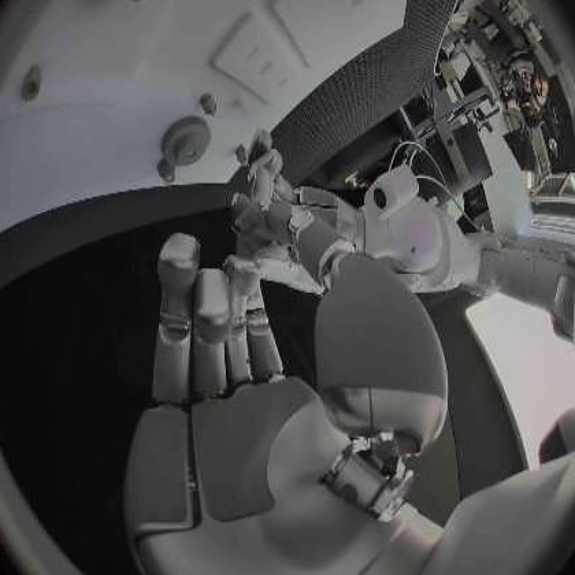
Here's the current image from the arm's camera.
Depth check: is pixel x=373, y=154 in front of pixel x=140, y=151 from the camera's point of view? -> No.
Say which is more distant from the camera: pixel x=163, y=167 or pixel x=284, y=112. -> Pixel x=284, y=112.
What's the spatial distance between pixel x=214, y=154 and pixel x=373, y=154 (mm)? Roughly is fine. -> 1400 mm.
